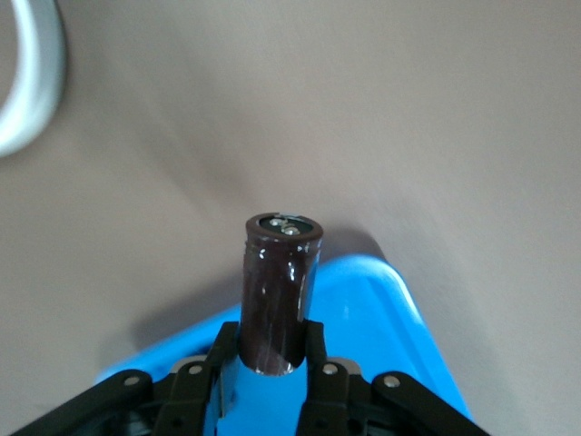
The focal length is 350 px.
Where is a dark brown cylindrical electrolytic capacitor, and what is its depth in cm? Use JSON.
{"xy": [283, 244], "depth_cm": 12.7}
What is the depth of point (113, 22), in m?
0.22
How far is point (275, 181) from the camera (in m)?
0.25
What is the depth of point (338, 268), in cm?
24.0
